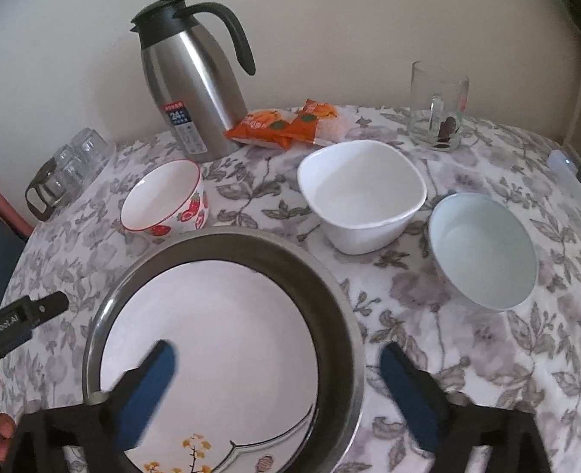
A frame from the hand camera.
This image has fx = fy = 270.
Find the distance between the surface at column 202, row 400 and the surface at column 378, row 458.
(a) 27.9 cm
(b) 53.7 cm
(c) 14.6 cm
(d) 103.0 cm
(c) 14.6 cm

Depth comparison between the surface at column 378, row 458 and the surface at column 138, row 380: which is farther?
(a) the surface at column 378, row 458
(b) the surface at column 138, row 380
(a) the surface at column 378, row 458

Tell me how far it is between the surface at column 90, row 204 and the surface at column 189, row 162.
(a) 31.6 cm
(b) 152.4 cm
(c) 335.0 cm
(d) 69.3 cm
(a) 31.6 cm

